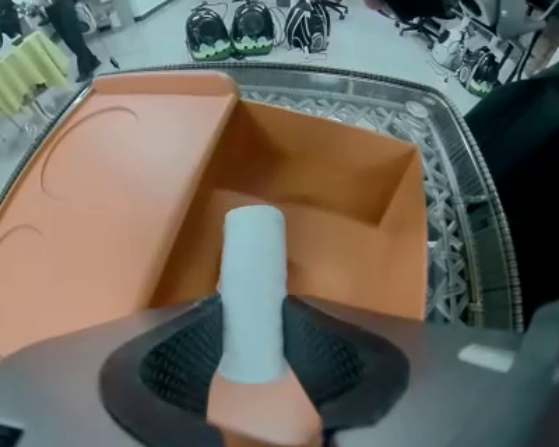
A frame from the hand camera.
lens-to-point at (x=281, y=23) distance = 144.5 cm
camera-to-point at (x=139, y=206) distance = 9.1 cm
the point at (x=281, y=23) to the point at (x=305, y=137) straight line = 220.0 cm
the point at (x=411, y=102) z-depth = 24.5 cm
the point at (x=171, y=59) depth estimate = 142.3 cm
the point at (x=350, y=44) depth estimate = 155.8 cm
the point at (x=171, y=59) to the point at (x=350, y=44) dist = 170.9 cm
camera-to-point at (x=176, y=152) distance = 10.3 cm
